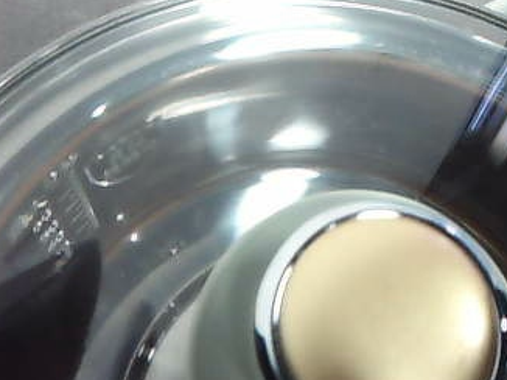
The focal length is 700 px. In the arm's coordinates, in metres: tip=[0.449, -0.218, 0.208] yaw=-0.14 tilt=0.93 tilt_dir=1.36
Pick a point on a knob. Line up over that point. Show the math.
Knob: at (364, 329)
Where the gripper would land: (340, 258)
Error right in the picture ~ 0.004 m
Error up in the picture ~ -0.014 m
Picture right, in the arm's axes = (cos(yaw), sin(yaw)) = (cos(-0.14), sin(-0.14)) = (0.990, -0.140)
Picture up, in the arm's axes = (-sin(yaw), cos(yaw)) = (0.140, 0.990)
Move = error right * picture right + error up * picture up = 0.004 * (0.990, -0.140) + (-0.014) * (0.140, 0.990) = (0.002, -0.014) m
Target = tip + move = (0.449, -0.218) + (0.002, -0.014) = (0.451, -0.232) m
Distance to move = sqrt(0.002**2 + (-0.014)**2) = 0.014 m
Lined up already (within 0.02 m)? 0.014 < 0.02, so yes
